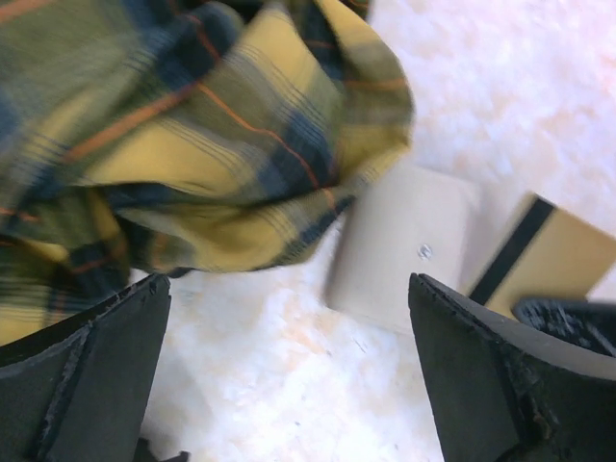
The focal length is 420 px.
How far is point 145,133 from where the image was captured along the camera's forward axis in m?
0.153

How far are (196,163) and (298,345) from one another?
161mm

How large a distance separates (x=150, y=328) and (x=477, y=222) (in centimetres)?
25.1

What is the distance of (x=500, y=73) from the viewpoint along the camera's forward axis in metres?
0.313

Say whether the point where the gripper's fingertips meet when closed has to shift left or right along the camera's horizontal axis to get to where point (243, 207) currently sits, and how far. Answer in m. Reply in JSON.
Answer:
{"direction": "left", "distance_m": 0.025}

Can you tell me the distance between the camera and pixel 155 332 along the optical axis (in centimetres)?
13.1

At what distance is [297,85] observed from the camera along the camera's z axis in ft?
0.655

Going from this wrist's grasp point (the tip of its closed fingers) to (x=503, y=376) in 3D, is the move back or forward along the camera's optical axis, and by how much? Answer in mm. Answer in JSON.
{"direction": "back", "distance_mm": 64}

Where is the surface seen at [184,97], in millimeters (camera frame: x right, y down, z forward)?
(-50, -53, 164)

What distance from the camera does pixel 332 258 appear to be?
284 mm

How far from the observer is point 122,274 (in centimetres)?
20.6

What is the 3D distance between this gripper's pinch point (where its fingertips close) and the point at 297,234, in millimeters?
54

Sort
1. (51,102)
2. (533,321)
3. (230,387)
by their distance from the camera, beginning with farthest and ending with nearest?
(230,387) > (533,321) > (51,102)

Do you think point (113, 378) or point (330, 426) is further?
point (330, 426)

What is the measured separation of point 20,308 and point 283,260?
0.143 meters

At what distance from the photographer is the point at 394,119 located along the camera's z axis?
0.244 meters

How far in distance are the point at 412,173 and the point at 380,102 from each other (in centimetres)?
6.5

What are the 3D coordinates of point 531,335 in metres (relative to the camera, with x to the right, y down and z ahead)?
(0.050, 0.023, 0.094)

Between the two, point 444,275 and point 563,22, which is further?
point 563,22

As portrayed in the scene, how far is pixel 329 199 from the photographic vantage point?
0.677ft

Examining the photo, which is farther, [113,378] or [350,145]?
[350,145]

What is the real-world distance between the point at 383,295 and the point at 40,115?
21.2 centimetres

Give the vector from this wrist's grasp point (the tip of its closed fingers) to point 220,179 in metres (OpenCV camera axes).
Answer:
(-0.027, -0.039, 0.013)

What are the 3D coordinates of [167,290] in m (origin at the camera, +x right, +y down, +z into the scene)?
(-0.050, 0.021, 0.146)

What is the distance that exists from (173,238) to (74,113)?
0.231 ft

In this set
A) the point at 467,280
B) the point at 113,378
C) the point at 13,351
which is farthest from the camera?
the point at 467,280

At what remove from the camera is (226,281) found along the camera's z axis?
10.61 inches
